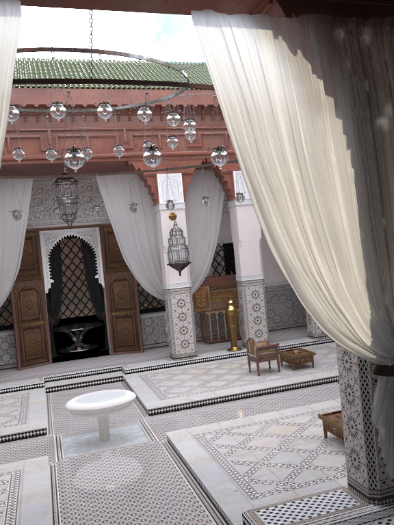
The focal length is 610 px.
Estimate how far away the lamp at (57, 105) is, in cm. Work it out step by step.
Endpoints: (51, 58), (65, 116)
Real size ≈ 30.3 cm
Apparent size = √((65 − 51)² + (116 − 58)²) = 60 px
Depth = focal length × real size ÷ apparent size = 610 × 30.3 ÷ 60 = 308.1 cm
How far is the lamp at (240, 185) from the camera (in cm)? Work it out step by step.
Endpoints: (239, 170), (241, 203)
Real size ≈ 27.9 cm
Apparent size = √((241 − 239)² + (203 − 170)²) = 33 px
Depth = focal length × real size ÷ apparent size = 610 × 27.9 ÷ 33 = 515.7 cm
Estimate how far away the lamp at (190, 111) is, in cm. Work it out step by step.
Endpoints: (187, 87), (190, 141)
Real size ≈ 33.2 cm
Apparent size = √((190 − 187)² + (141 − 87)²) = 54 px
Depth = focal length × real size ÷ apparent size = 610 × 33.2 ÷ 54 = 375.0 cm
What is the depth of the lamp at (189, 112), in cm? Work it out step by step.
Endpoints: (187, 89), (190, 142)
Real size ≈ 35.3 cm
Apparent size = √((190 − 187)² + (142 − 89)²) = 53 px
Depth = focal length × real size ÷ apparent size = 610 × 35.3 ÷ 53 = 406.3 cm
